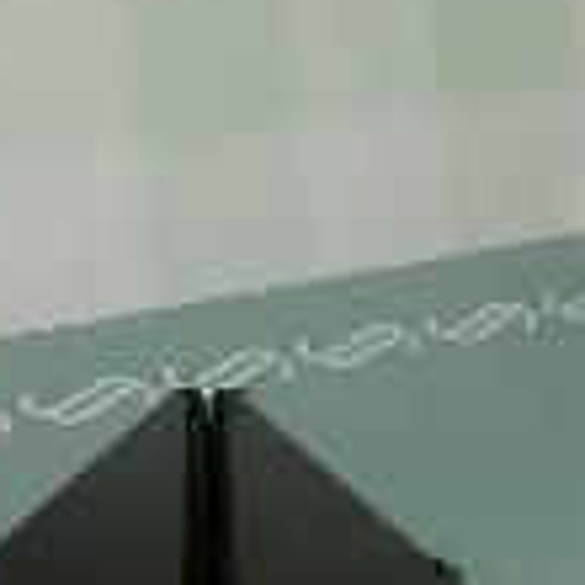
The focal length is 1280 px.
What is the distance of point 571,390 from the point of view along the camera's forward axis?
1.141ft

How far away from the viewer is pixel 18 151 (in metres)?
0.285

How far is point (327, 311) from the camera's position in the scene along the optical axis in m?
0.319

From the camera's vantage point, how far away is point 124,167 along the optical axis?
0.294m

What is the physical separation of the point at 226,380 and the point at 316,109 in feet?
0.228

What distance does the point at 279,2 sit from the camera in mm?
301

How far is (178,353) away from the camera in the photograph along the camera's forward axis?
30.6cm

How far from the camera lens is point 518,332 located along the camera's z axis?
13.37 inches

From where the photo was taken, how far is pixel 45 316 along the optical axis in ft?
0.962

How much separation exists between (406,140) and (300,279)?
0.044 meters

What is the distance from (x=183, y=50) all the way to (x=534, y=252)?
109 millimetres

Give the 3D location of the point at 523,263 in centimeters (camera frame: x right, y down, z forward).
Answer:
(6.0, -0.8, 33.7)

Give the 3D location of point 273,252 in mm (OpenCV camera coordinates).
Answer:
(-5, -10, 311)

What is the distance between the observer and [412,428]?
1.090 feet

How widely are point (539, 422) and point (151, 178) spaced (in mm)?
126

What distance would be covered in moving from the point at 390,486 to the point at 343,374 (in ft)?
0.108

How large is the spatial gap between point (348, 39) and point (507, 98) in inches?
1.85

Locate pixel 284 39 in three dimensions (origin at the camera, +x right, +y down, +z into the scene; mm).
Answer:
(-2, -60, 303)
